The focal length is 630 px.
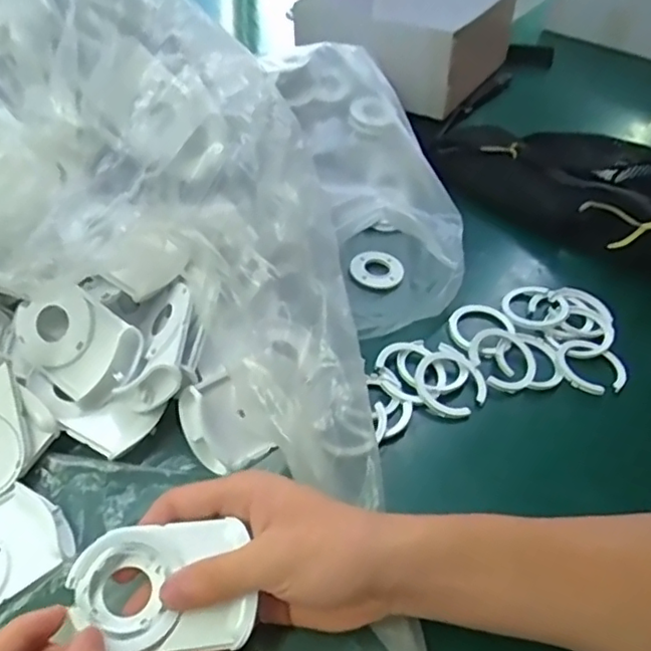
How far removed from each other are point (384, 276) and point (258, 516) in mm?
271

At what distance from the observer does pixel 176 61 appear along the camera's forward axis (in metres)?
0.444

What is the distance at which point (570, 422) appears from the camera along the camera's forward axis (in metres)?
0.442

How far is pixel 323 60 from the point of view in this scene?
0.615 meters

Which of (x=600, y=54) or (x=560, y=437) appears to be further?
(x=600, y=54)

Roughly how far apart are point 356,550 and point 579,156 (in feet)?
1.563

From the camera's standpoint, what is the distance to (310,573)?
0.939ft

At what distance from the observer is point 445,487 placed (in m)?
0.403

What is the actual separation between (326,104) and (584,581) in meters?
0.475

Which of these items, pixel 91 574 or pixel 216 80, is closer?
pixel 91 574

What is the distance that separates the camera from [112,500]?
368mm

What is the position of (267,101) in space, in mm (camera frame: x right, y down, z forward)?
(-40, -156, 440)

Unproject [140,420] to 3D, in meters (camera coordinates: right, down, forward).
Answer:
(-0.115, 0.059, 0.393)

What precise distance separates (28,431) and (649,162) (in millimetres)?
586

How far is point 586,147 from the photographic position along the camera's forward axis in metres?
0.626

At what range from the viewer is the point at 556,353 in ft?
1.573

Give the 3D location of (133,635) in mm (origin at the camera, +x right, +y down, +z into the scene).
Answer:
(-86, 139, 282)

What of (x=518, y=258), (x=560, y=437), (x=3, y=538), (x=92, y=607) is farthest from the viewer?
(x=518, y=258)

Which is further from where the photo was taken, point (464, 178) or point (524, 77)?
point (524, 77)

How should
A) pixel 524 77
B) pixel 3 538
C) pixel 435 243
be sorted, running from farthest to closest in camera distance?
pixel 524 77
pixel 435 243
pixel 3 538

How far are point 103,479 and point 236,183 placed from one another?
0.657 feet

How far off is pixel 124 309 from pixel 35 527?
0.152 m

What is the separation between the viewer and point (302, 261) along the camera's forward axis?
0.411 metres
